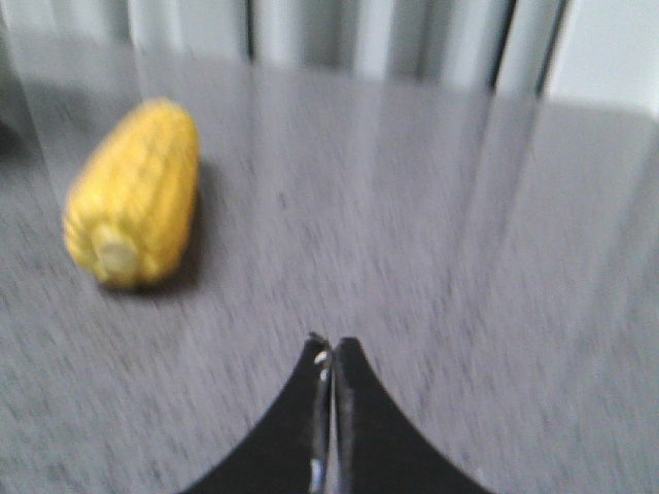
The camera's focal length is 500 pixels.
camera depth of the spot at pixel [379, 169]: 38.6 centimeters
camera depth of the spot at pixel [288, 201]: 32.6 centimeters
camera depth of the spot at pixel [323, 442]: 8.1 centimeters
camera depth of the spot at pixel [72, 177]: 32.7 centimeters
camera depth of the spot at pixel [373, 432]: 7.7 centimeters
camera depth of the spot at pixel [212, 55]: 63.4 centimeters
